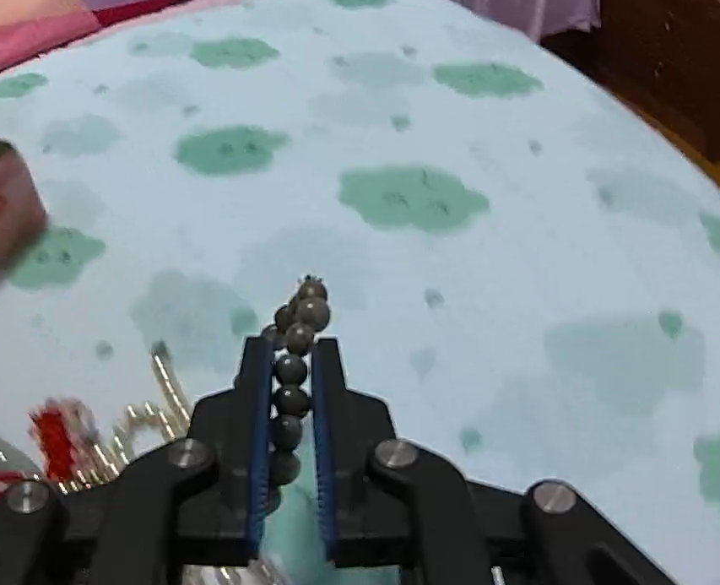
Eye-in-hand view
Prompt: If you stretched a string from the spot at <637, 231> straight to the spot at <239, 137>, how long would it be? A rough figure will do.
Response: The 3D distance between the spot at <637, 231> and the spot at <239, 137> comes to 219 millimetres.

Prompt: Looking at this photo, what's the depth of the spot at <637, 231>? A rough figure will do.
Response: The spot at <637, 231> appears at a camera distance of 217 millimetres.

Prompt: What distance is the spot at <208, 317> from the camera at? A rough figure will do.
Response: The distance from the camera to the spot at <208, 317> is 204 millimetres.

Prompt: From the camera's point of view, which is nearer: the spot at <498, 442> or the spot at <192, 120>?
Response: Of the spot at <498, 442> and the spot at <192, 120>, the camera is closer to the spot at <498, 442>.

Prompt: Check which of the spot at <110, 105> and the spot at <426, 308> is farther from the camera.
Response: Comparing how far the spot at <110, 105> and the spot at <426, 308> are from the camera, the farther is the spot at <110, 105>.

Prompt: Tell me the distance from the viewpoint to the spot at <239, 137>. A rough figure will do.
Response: The spot at <239, 137> is at a depth of 280 millimetres.

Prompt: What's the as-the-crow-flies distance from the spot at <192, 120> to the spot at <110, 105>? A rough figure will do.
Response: A straight line from the spot at <192, 120> to the spot at <110, 105> would be 75 millimetres long.

